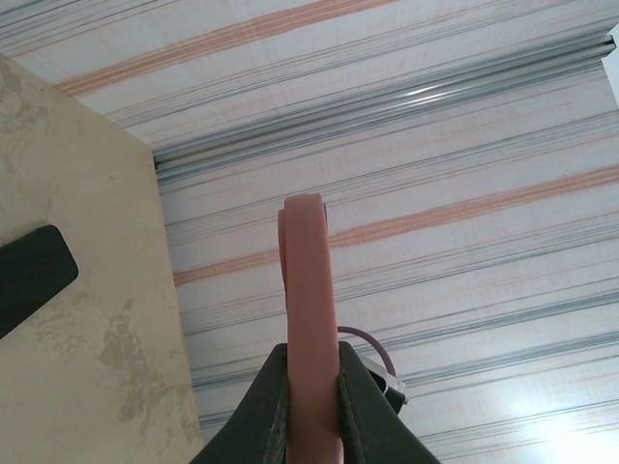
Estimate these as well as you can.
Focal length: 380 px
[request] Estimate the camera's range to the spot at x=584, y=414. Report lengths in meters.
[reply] 0.689 meters
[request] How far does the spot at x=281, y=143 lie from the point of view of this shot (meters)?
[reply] 0.809 meters
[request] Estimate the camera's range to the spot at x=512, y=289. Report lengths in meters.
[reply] 0.729 meters
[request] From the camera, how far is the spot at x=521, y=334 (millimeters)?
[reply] 718 millimeters
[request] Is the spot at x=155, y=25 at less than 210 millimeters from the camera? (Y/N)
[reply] N
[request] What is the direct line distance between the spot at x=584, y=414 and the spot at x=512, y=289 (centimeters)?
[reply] 25.4 centimeters
